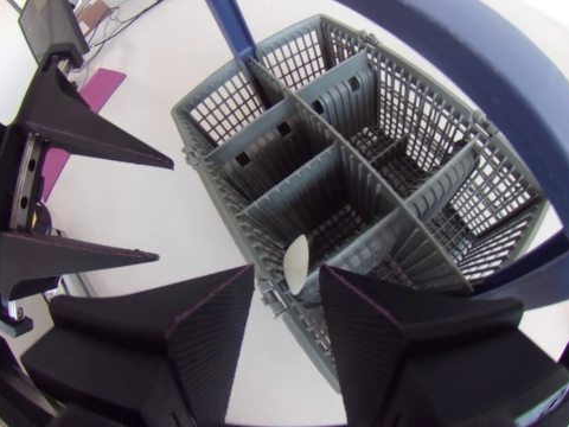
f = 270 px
Input: How far is the spot at (343,49) from me, looking through this camera in inches?
Output: 7.4
Input: For this image, determine the depth of the spot at (368,244). Use inches.
Output: 5.3
Input: Is the spot at (350,78) nearer than 10 inches to the camera or not?
Output: Yes.
Input: Judging by depth only, is the spot at (287,313) nearer to the viewer than the spot at (197,99)?
Output: Yes.
Input: i need the depth for the spot at (318,356)
Use inches.
Output: 4.3
Input: Tell me how far it is between the spot at (350,78) and the spot at (287,313). Use inches.
Output: 6.7
